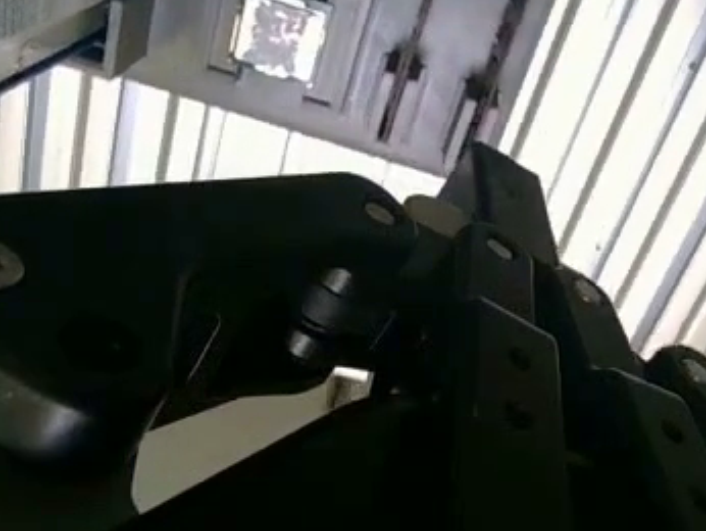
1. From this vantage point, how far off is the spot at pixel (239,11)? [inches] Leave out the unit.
13.1
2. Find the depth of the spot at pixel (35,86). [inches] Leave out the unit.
15.2
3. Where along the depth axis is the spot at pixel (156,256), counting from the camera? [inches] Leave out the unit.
3.5
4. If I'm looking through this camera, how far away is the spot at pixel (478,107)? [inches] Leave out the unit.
13.1
